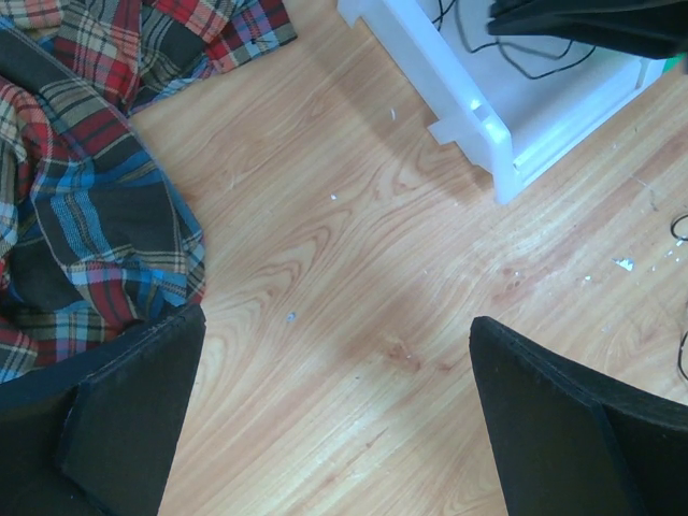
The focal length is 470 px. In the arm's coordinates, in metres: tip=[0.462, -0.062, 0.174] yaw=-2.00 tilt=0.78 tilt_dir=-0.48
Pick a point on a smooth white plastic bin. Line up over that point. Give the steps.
Smooth white plastic bin: at (548, 108)
Going straight down, the gripper lands at: (327, 267)
Offset right in the image ≈ 0.131 m
Offset up in the image ≈ 0.100 m
Image right, in the arm's axes = (cos(yaw), sin(yaw)) = (cos(-2.00), sin(-2.00)) = (-0.416, -0.909)
Image up, in the arm's axes = (-sin(yaw), cos(yaw)) = (0.909, -0.416)
Move = offset right × image right + offset up × image up = 0.131 × (-0.416, -0.909) + 0.100 × (0.909, -0.416) = (0.036, -0.161) m
New position = tip + move = (0.462, -0.062) + (0.036, -0.161) = (0.498, -0.223) m
Length of the move = √(0.036² + (-0.161)²) = 0.165 m
Lined up already (within 0.02 m)? 0.165 ≥ 0.02, so no
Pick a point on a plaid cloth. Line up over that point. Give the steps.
Plaid cloth: at (39, 233)
Going straight down, the gripper lands at: (327, 267)
Offset right in the image ≈ -0.169 m
Offset up in the image ≈ 0.021 m
Image right, in the arm's axes = (cos(yaw), sin(yaw)) = (cos(-2.00), sin(-2.00)) = (-0.416, -0.909)
Image up, in the arm's axes = (-sin(yaw), cos(yaw)) = (0.909, -0.416)
Move = offset right × image right + offset up × image up = -0.169 × (-0.416, -0.909) + 0.021 × (0.909, -0.416) = (0.089, 0.145) m
New position = tip + move = (0.462, -0.062) + (0.089, 0.145) = (0.551, 0.083) m
Length of the move = √(0.089² + 0.145²) = 0.170 m
Lined up already (within 0.02 m)? 0.170 ≥ 0.02, so no
